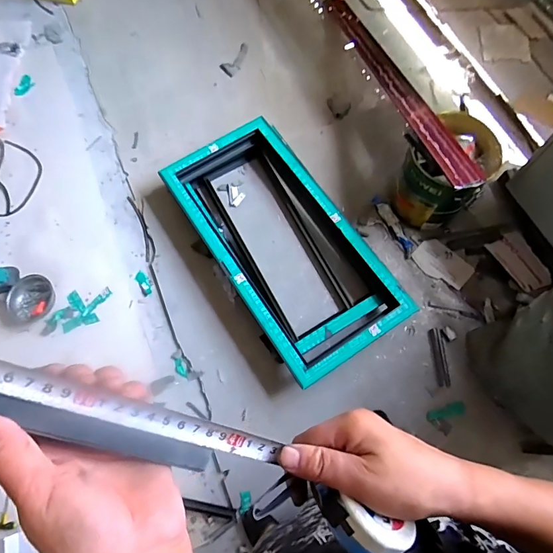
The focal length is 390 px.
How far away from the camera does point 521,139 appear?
1754 mm

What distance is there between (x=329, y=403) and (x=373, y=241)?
2.206 feet

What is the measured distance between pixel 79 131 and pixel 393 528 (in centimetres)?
202.0

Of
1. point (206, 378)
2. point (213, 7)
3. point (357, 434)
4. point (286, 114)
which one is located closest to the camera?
point (357, 434)

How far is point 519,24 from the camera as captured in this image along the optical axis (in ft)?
6.310

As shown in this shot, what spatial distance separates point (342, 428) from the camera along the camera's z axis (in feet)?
0.886

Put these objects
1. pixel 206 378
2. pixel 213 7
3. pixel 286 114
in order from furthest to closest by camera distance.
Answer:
1. pixel 213 7
2. pixel 286 114
3. pixel 206 378

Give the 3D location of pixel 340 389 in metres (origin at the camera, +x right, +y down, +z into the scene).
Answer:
(0.233, 0.412, 1.399)

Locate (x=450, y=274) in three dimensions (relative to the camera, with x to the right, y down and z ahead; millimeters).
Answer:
(693, -8, 1541)

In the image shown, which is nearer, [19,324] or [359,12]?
[19,324]

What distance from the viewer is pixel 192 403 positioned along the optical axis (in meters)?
1.363

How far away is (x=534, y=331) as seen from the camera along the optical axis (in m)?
1.018

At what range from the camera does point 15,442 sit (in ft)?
0.641

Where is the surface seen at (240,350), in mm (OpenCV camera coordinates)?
(-137, 285, 1475)

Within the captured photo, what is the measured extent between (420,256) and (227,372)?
2.915ft

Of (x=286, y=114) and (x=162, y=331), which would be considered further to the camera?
(x=286, y=114)

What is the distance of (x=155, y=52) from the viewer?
78.52 inches

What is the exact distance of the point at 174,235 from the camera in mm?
1591

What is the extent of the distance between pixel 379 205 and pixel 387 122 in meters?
0.469

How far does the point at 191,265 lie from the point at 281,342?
510mm

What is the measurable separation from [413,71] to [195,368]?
168.4cm

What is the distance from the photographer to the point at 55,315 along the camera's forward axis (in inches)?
58.74

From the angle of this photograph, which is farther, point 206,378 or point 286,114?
point 286,114
